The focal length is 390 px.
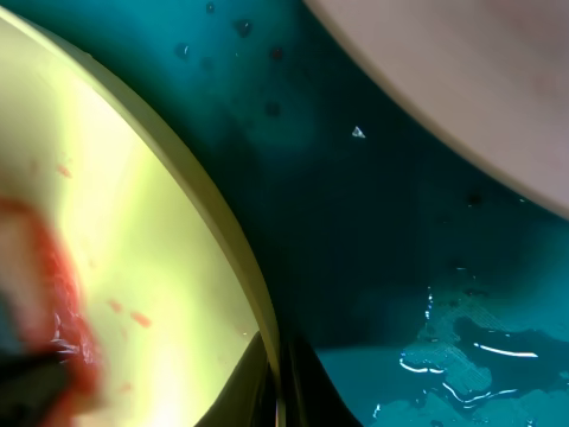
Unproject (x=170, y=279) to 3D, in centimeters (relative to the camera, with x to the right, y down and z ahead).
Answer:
(-3.1, 1.8, 10.4)

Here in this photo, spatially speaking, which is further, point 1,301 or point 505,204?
point 1,301

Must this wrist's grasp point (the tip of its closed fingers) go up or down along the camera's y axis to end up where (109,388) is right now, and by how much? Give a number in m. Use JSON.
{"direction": "down", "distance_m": 0.025}

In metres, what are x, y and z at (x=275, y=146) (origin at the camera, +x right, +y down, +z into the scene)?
(-0.002, -0.014, 0.082)

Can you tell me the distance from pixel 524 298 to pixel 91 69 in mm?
106

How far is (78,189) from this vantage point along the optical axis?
0.103 m

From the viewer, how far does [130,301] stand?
0.112m

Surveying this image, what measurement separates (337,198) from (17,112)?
0.087 metres

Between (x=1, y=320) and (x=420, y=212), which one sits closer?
(x=420, y=212)

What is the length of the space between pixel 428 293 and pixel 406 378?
0.082 ft

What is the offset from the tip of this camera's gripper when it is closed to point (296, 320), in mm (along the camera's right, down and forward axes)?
(5, -7, 2)

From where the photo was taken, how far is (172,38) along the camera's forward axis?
8.2 cm

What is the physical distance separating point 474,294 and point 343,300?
0.093 ft

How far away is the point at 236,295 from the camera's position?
0.323ft

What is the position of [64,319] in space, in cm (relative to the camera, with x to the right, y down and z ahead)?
(-7.2, 3.5, 12.4)

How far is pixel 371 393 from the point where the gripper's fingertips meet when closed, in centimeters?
2.7

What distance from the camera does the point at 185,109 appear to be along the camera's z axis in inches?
3.37

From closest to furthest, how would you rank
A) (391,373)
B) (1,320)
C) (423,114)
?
(423,114), (391,373), (1,320)

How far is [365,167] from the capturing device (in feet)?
0.257

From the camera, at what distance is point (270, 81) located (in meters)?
0.078

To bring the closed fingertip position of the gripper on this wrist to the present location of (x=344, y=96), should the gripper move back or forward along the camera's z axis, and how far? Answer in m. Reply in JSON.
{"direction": "back", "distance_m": 0.020}

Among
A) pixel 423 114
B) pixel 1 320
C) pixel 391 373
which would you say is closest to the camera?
pixel 423 114

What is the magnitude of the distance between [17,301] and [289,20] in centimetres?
12.2

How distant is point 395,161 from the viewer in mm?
76

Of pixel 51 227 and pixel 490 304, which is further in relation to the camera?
pixel 51 227

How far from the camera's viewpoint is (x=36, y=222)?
4.46 inches
